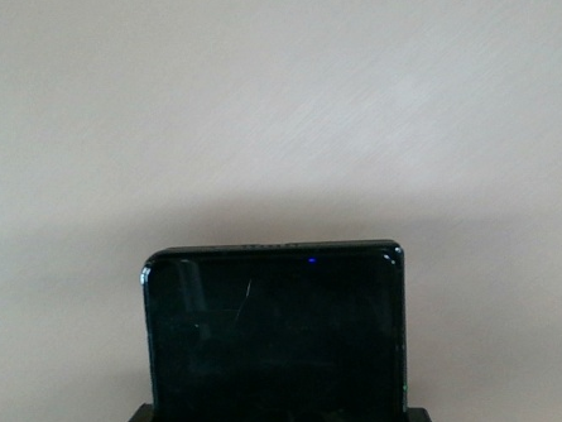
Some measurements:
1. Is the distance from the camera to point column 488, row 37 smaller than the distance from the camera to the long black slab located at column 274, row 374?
No.
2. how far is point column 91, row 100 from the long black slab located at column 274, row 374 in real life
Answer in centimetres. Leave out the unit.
12.9
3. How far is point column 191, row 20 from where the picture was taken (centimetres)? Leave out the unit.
19.0
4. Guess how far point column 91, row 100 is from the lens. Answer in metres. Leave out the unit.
0.195
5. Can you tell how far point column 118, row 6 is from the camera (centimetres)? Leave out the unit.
19.2
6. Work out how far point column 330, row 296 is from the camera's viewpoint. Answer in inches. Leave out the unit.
5.1
